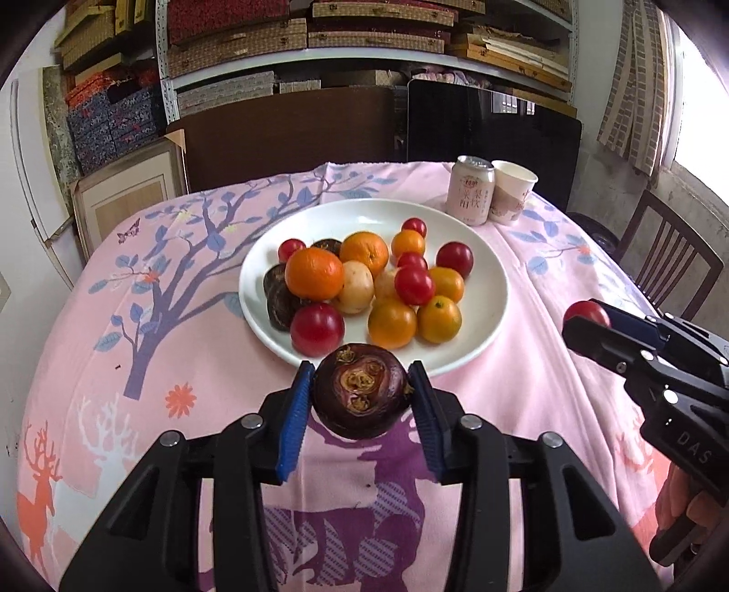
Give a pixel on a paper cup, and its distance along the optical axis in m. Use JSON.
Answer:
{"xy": [513, 192], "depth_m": 0.330}

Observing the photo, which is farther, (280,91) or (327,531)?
(280,91)

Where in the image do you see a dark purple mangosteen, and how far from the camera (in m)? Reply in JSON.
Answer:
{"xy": [360, 396], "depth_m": 0.101}

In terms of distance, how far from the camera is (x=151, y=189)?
31.49 inches

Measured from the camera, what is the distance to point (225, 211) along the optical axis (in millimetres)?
395

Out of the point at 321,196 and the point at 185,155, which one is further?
the point at 185,155

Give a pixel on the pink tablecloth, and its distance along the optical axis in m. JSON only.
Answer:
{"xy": [219, 364], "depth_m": 0.210}

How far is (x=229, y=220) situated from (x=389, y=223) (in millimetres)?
240

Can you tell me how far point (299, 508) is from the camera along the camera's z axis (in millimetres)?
139

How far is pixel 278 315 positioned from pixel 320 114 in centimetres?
95.0

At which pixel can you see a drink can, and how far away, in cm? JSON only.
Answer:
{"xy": [470, 190], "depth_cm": 33.1}

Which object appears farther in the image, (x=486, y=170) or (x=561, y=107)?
(x=561, y=107)

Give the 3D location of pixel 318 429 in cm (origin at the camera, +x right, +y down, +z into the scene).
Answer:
(-2.9, 9.0, 17.9)

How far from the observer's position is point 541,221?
373 mm

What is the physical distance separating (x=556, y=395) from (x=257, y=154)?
1.100 meters

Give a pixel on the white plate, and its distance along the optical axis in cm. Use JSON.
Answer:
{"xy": [495, 292], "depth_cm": 24.0}

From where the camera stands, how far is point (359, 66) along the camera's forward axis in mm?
842

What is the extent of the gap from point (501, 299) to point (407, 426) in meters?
0.135

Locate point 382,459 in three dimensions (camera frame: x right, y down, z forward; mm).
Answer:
(14, 105, 163)

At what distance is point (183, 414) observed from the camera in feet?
0.578

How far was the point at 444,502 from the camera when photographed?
0.141 m

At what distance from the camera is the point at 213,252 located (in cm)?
32.3
